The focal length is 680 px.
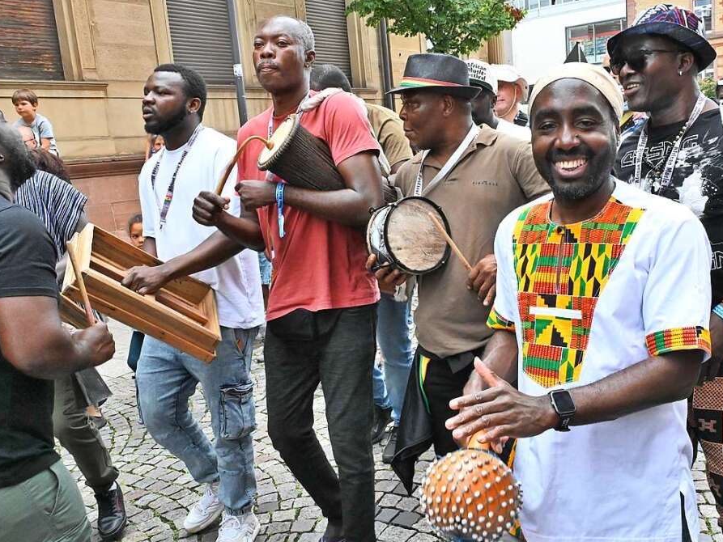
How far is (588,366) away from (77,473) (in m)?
3.82

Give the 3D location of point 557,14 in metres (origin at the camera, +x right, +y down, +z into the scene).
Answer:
(16.01, -20.93, 55.21)

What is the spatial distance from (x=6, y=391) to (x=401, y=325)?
2651 mm

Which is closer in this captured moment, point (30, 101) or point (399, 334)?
point (399, 334)

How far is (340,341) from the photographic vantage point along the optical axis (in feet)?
9.36

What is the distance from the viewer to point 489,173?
2712 millimetres

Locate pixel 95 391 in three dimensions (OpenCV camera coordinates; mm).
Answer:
(-1329, 602, 3405)

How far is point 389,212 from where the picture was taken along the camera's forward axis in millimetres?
2608

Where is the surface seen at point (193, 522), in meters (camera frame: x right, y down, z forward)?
(-0.88, 1.31, 3.54)

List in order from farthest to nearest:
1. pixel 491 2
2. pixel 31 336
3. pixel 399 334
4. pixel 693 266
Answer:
pixel 491 2 → pixel 399 334 → pixel 31 336 → pixel 693 266

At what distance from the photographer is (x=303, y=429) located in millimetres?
3023

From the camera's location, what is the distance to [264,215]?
306 cm

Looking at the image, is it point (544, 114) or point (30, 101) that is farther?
point (30, 101)

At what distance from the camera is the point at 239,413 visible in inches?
129

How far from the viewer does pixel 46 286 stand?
192cm

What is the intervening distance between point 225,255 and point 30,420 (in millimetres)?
1272

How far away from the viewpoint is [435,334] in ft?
9.00

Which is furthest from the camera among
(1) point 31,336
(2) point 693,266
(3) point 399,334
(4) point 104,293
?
(3) point 399,334

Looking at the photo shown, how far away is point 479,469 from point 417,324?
1.31 meters

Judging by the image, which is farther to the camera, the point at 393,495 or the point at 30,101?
the point at 30,101

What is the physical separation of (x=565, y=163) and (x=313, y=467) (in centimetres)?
195

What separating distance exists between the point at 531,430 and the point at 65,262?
2465 mm

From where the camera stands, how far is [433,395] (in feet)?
9.18
